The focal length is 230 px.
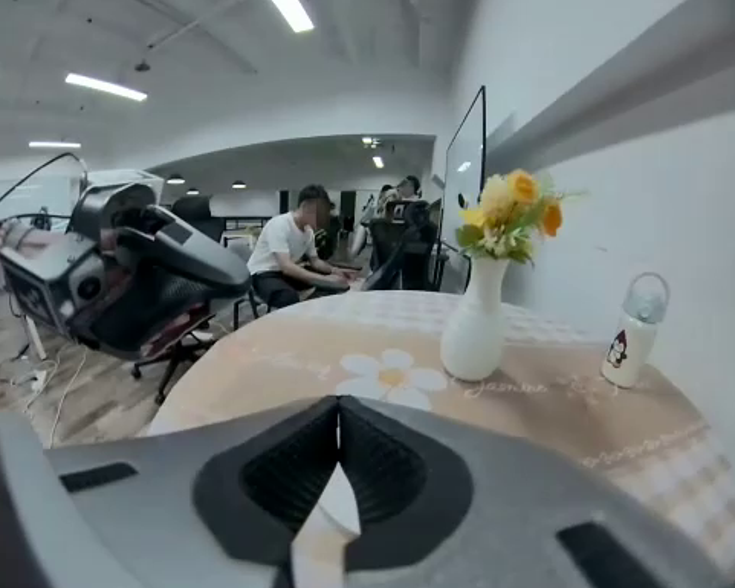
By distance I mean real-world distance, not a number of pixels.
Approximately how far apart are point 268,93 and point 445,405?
4423 millimetres

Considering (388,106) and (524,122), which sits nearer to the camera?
(524,122)

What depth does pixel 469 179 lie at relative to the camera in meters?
1.270

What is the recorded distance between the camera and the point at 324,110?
2.841 metres

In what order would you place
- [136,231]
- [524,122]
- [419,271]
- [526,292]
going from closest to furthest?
1. [136,231]
2. [524,122]
3. [526,292]
4. [419,271]

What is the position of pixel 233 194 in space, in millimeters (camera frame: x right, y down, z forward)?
(-2781, -2097, 4092)

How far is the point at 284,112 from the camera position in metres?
2.860

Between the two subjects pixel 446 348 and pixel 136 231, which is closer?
pixel 136 231

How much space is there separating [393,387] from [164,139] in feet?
18.604

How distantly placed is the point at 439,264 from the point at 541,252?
1.036 m

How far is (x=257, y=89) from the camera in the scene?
267.2cm

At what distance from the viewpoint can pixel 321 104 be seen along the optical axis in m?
2.802

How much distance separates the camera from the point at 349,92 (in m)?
2.712

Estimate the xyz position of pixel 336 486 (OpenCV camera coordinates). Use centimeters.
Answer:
(-2.4, 17.8, 17.7)

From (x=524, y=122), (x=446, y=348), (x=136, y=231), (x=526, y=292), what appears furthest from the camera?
(x=526, y=292)

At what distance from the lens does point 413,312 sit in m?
0.653

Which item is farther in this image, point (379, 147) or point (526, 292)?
point (379, 147)

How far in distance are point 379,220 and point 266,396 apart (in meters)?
1.688

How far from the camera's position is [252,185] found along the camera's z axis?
13.163 feet

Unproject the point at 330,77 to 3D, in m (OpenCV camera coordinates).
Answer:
(-0.453, -3.227, 2.611)

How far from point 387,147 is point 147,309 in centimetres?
446.6

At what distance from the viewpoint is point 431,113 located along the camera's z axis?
2760mm

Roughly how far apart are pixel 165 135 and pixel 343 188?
3.757 m
